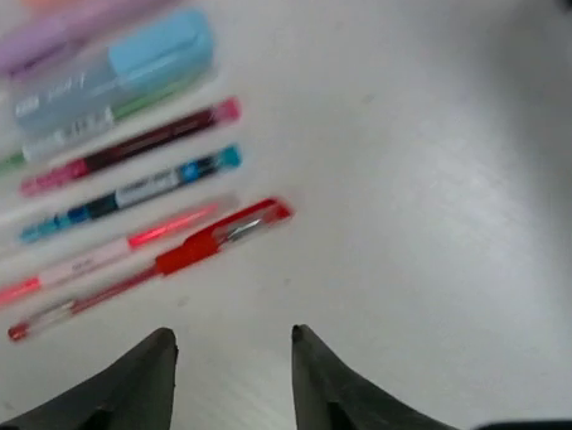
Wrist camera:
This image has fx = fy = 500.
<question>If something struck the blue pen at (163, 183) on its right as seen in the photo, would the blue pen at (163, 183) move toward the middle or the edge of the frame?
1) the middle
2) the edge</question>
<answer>2</answer>
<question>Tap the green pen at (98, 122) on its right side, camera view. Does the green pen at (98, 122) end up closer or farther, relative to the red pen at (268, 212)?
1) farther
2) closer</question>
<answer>1</answer>
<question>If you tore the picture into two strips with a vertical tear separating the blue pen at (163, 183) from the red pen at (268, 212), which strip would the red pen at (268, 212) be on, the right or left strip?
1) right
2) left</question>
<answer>1</answer>
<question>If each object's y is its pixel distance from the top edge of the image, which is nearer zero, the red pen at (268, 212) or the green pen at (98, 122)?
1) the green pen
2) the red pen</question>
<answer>1</answer>
